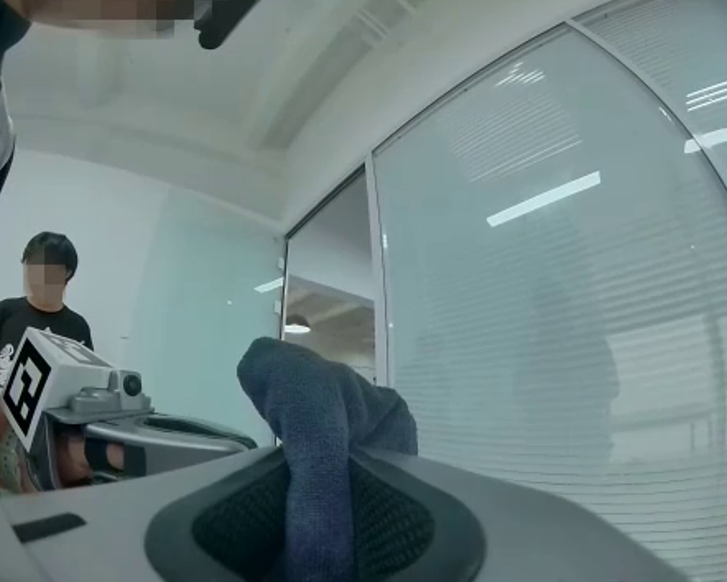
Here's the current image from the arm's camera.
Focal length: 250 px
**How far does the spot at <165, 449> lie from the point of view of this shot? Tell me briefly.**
Approximately 3.5 inches.

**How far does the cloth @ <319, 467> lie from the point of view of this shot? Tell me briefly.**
Approximately 2.9 inches.

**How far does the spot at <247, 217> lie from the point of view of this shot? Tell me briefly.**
Approximately 63.9 inches.

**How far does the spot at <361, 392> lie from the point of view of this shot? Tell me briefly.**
Approximately 4.1 inches.

